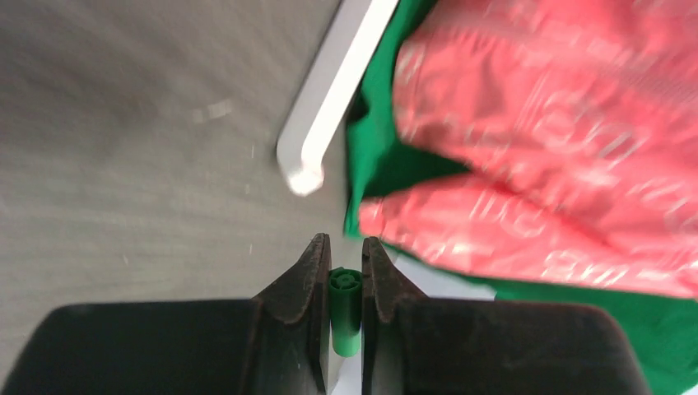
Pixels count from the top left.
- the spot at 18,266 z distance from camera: 12.5 centimeters
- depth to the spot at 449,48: 28.5 centimeters
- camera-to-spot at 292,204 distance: 27.7 centimeters
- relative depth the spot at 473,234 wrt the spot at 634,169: 7.4 centimeters
